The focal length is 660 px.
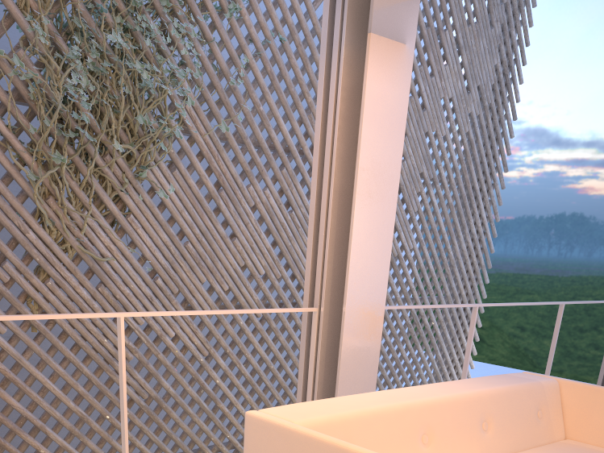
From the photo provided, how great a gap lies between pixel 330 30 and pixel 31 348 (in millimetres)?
1713

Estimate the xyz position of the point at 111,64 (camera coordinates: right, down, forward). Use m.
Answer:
(-0.73, -0.57, 3.02)

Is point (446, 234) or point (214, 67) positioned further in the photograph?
point (446, 234)

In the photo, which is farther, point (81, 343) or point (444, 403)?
point (81, 343)

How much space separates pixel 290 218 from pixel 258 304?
48cm

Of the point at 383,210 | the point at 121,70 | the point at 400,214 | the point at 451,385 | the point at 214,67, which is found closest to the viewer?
the point at 451,385

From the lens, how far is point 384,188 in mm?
1812

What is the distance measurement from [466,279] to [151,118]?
9.76 feet

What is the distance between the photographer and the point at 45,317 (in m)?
1.33

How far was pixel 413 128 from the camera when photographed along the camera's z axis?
15.4ft

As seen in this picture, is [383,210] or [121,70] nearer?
[383,210]

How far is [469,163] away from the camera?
5.26 m

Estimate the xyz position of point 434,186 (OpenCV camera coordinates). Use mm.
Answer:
(887, -234, 5042)

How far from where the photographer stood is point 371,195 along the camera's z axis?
178 centimetres

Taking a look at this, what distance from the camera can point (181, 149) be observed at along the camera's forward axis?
3.44m

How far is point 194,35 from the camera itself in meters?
3.35

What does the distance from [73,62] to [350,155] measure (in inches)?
60.8

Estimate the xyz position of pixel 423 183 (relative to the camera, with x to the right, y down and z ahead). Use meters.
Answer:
(0.80, -0.25, 4.96)

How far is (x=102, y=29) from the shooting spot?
9.88ft

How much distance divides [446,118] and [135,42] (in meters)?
2.48

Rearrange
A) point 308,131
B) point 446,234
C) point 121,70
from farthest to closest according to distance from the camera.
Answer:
point 446,234
point 308,131
point 121,70

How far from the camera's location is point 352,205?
1.75m

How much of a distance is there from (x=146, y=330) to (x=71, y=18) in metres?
1.20
